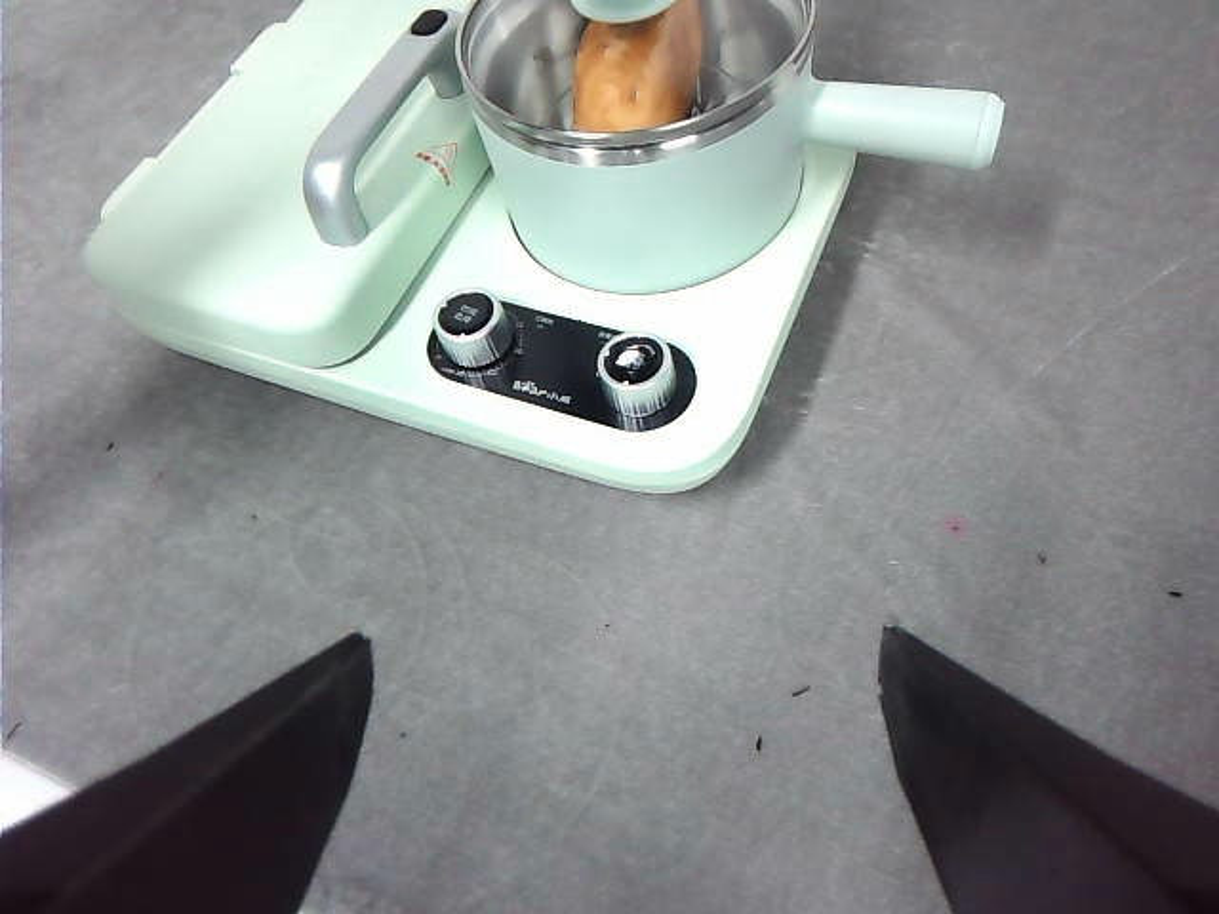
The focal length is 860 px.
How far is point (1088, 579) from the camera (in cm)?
37.2
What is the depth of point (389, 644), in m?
0.403
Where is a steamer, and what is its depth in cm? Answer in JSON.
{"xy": [648, 200], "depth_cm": 36.4}
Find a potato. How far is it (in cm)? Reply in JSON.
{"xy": [619, 77], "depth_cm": 38.0}
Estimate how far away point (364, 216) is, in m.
0.413
